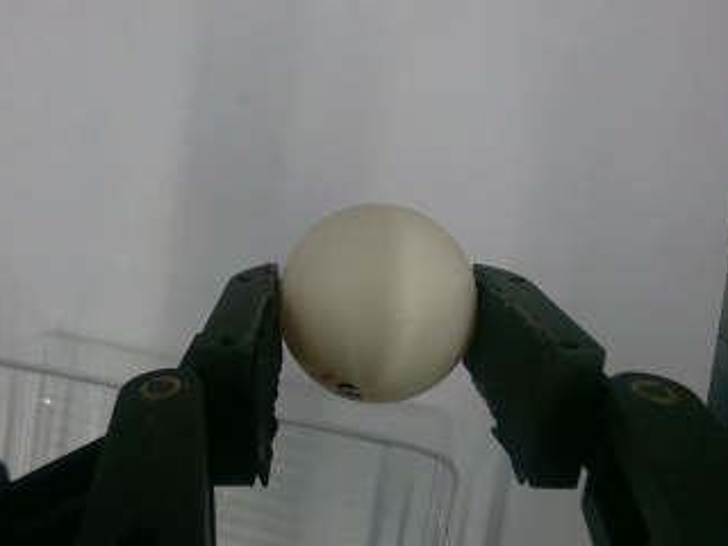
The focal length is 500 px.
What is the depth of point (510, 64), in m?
0.254
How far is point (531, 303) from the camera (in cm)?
8.1
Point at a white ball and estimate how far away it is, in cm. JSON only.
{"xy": [378, 303], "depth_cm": 7.6}
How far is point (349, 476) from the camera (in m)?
0.277
